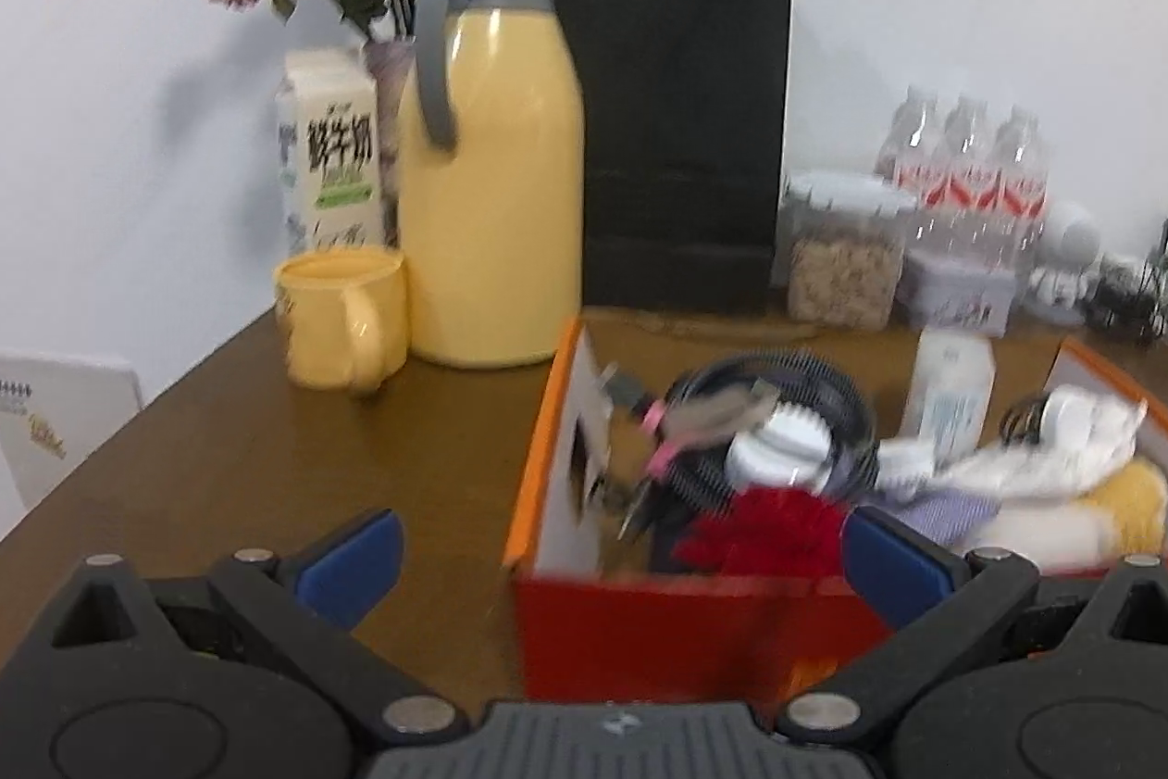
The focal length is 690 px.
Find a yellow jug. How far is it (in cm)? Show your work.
Location: (490, 187)
Endpoints: (397, 147), (583, 147)
Span in the image = 583 − 397 = 186 px
Real span ≈ 13.1 cm
Depth = focal length × real span ÷ span in the image = 690 × 13.1 ÷ 186 = 48.6 cm
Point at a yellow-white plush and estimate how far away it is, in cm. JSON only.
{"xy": [1092, 511], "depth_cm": 23.0}
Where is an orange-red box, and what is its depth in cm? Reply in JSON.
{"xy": [676, 636], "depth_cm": 19.1}
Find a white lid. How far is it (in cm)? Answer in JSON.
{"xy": [782, 446], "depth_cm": 25.0}
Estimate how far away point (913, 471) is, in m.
0.294
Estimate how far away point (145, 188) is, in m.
0.691
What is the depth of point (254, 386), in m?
0.436
